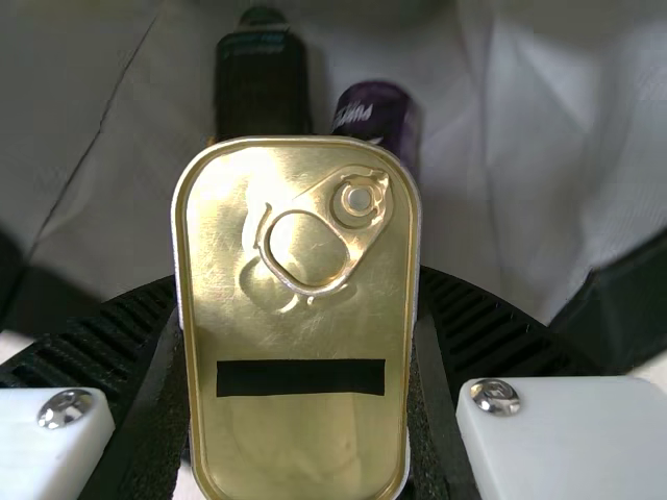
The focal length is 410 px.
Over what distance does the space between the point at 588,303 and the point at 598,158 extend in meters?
0.116

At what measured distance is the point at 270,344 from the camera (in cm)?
9.3

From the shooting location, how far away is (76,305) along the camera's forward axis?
0.851 ft

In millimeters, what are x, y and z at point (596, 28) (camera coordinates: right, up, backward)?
(205, 173, -317)

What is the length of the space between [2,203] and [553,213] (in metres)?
0.388

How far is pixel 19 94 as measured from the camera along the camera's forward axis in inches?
12.49

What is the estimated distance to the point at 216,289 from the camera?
0.299 ft

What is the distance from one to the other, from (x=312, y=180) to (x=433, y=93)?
0.905 feet

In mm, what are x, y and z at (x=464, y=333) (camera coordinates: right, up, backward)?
(27, -18, -85)

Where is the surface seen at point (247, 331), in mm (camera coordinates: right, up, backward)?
(-20, -19, -93)

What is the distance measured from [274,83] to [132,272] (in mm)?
154

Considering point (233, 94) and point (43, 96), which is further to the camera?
point (43, 96)

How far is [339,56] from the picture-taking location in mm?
348

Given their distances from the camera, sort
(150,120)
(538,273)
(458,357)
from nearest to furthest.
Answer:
(458,357), (538,273), (150,120)

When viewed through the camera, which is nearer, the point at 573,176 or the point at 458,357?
the point at 458,357

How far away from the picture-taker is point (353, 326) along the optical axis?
9.3cm

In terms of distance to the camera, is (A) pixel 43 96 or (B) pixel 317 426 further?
(A) pixel 43 96

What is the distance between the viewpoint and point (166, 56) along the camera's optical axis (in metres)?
0.330

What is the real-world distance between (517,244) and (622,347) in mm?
83

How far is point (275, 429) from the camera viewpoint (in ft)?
0.315

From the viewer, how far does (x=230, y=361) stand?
94mm

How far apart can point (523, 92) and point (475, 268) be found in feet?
0.534

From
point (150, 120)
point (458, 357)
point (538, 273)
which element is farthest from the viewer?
point (150, 120)
